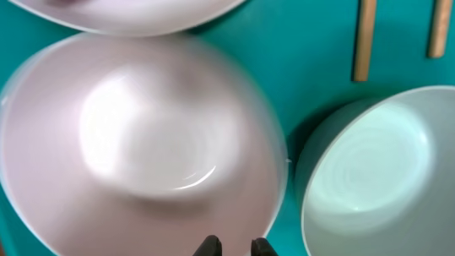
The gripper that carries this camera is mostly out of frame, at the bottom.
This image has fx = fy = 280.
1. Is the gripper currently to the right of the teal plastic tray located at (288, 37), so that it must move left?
No.
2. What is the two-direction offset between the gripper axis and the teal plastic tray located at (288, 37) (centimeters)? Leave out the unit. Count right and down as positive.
2.9, -6.3
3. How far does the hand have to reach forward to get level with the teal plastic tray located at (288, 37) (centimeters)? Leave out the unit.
9.4
